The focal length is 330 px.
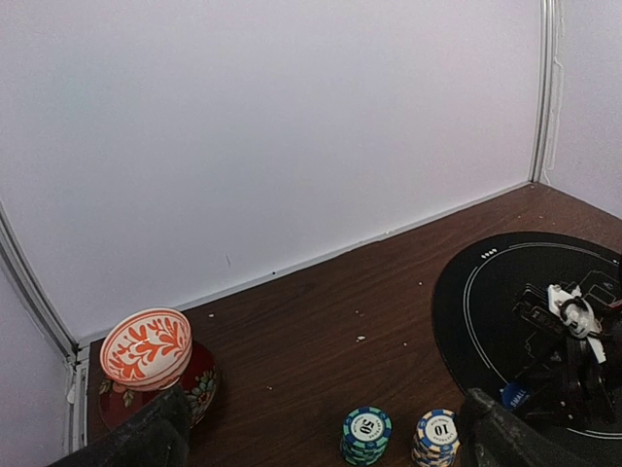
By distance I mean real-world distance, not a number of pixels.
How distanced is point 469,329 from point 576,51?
0.795m

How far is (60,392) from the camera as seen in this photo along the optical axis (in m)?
0.337

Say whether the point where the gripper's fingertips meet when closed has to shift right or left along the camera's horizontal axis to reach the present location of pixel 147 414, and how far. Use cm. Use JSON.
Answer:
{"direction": "left", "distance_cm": 4.9}

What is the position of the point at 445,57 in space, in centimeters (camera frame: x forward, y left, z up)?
(52.2, -23.7, 34.9)

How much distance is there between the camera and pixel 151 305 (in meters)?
0.466

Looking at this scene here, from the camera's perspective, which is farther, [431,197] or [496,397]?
[431,197]

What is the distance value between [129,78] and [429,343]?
49.4 cm

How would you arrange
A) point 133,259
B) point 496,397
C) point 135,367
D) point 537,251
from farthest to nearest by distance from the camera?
1. point 537,251
2. point 133,259
3. point 135,367
4. point 496,397

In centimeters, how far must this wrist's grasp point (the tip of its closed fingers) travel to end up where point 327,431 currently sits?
23.4

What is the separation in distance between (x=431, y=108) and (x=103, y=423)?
0.707 meters

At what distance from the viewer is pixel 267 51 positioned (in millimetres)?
390

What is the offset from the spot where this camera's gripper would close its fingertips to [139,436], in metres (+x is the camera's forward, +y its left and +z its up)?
(-0.027, 0.048, 0.003)

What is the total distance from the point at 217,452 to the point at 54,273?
0.344 meters

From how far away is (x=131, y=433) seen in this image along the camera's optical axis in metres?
0.064

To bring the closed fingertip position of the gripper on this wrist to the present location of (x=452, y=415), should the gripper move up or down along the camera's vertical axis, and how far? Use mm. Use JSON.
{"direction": "down", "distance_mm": 93}

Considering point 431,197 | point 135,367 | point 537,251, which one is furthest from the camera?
point 431,197

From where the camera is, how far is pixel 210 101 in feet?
1.269

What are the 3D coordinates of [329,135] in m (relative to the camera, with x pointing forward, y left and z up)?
(0.489, -0.015, 0.166)

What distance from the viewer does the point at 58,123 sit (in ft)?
0.987

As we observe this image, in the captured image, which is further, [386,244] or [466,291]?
[386,244]

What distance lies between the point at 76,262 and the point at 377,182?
0.508 m

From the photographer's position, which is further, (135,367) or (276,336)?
(276,336)

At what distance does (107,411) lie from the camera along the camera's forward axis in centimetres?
28.3

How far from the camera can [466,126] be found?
2.028ft

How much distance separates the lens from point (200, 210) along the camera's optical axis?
1.461 feet

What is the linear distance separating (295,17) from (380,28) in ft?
0.484

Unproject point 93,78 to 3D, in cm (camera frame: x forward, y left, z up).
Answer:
(30.1, 27.8, 20.2)
